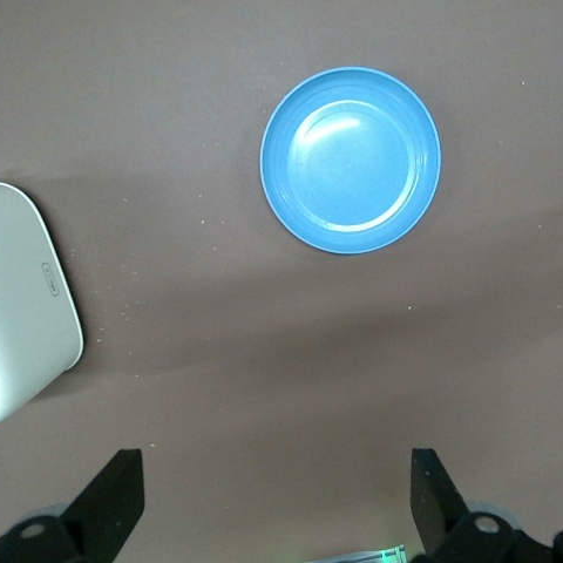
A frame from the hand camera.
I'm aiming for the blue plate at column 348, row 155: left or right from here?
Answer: Right.
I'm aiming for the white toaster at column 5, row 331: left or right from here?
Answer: Left.
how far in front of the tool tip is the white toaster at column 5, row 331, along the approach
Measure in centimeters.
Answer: 24.2 cm.
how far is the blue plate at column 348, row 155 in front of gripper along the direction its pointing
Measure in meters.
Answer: 0.360 m.
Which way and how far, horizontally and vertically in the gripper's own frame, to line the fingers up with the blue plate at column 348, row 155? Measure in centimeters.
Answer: Right: 5.6 cm, up: 17.8 cm.
